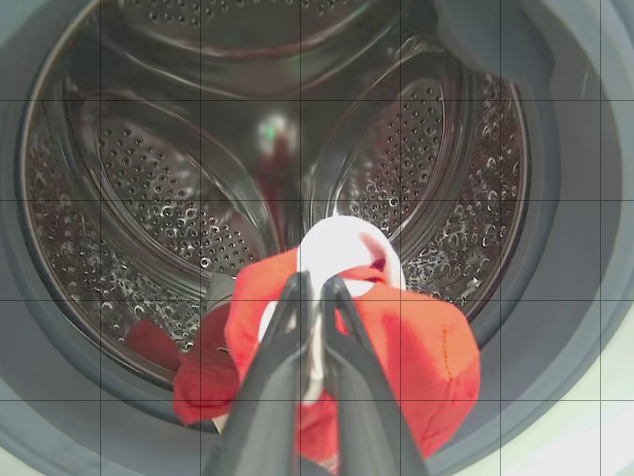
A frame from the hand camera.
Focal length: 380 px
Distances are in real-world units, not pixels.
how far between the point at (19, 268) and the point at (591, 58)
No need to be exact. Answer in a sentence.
The estimated distance from the point at (591, 58) to the point at (19, 268) is 0.27 meters.
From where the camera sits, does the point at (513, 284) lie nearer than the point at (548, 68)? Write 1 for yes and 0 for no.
0
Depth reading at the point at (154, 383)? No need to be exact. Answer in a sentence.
Measured from the camera, the point at (154, 383) is 0.23 meters away.
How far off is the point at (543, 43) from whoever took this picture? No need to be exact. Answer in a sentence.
The point at (543, 43) sits 0.13 meters from the camera.
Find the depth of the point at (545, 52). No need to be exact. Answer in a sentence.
The camera depth at the point at (545, 52) is 0.13 meters.
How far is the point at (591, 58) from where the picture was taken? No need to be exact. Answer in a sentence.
By my estimate, the point at (591, 58) is 0.11 meters from the camera.
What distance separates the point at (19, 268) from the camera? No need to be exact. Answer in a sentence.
The estimated depth of the point at (19, 268) from the camera is 0.20 meters.
